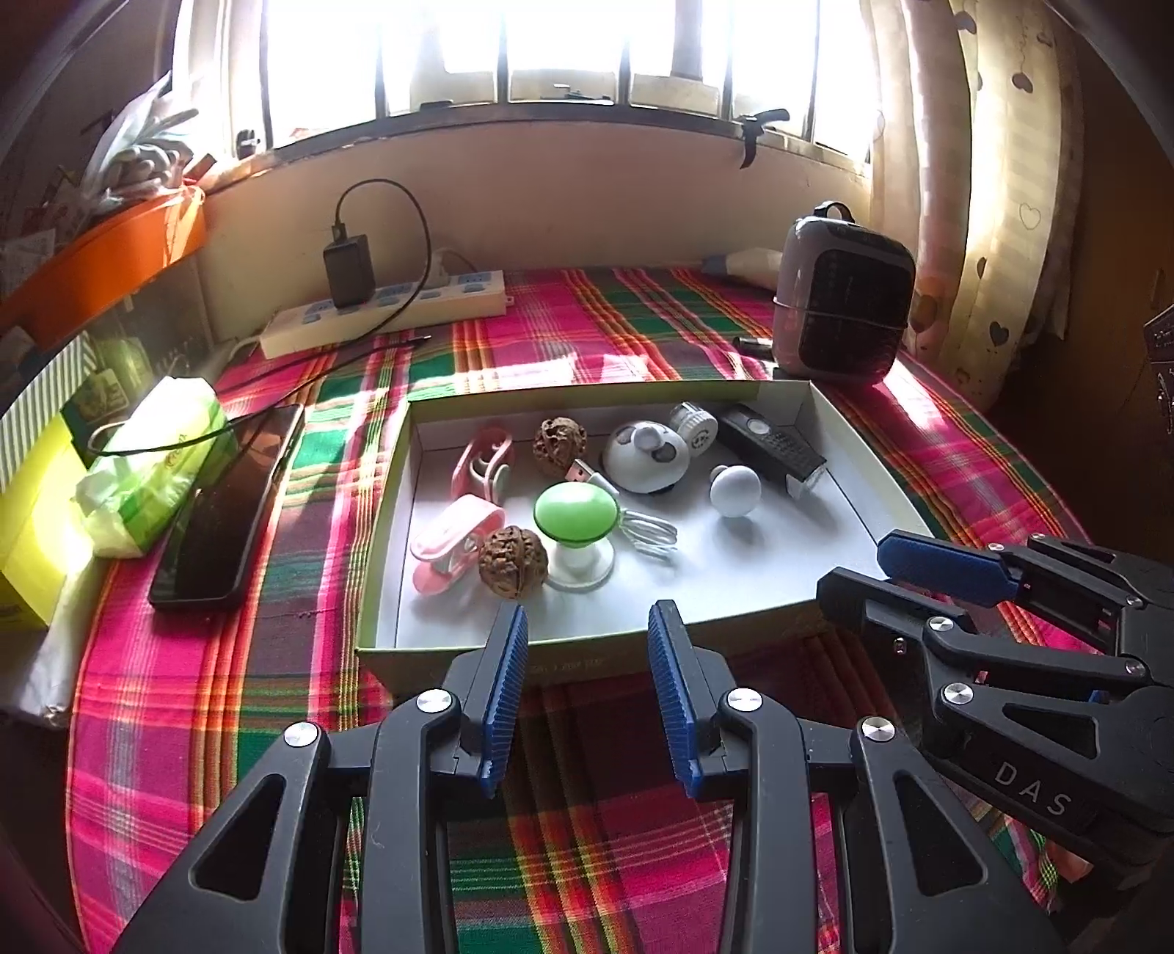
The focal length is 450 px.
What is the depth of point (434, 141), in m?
0.356
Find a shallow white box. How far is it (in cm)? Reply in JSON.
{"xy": [739, 581], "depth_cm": 19.0}
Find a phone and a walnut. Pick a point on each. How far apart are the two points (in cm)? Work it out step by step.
Phone: pixel (210, 548), depth ≈ 17.9 cm
Walnut: pixel (511, 564), depth ≈ 16.7 cm
Gap in the image plane ≈ 17.4 cm
Depth gap = 17.9 − 16.7 = 1.2 cm
Total distance = √(gap in the image plane² + depth gap²) = √(17.4² + 1.2²) = 17.4 cm
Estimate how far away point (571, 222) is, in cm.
46.3
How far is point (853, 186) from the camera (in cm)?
46.8
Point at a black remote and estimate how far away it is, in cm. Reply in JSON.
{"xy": [776, 452], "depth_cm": 22.0}
